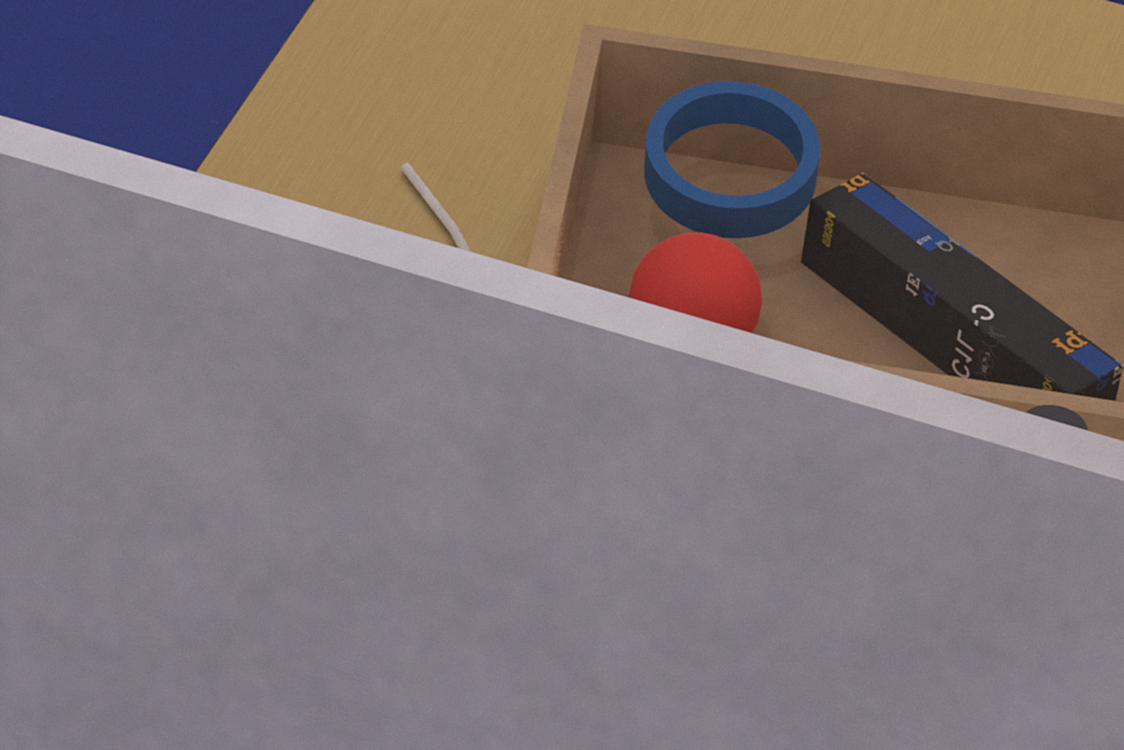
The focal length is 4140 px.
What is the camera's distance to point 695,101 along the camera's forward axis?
2249 millimetres

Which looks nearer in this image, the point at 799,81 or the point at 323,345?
the point at 323,345

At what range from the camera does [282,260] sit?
1506 millimetres

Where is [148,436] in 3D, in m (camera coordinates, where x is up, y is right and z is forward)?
(-0.023, -0.158, 1.587)

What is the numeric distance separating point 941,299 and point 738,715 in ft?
2.123

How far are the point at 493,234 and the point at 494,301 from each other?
0.787m

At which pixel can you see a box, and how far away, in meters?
[946, 297], 2.183 meters

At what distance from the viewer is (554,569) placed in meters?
1.558

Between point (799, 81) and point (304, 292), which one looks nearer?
point (304, 292)

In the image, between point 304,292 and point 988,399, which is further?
point 988,399

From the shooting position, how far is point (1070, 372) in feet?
7.039

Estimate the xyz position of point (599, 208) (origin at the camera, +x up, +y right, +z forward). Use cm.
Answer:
(9.2, 2.1, 228.7)

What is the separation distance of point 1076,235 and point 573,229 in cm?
28.1

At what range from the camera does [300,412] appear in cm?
155.1

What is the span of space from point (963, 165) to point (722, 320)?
0.225 m

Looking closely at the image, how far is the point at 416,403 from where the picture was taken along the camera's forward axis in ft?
5.014

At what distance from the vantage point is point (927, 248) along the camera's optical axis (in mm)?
2212

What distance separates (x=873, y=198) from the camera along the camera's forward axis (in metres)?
2.240
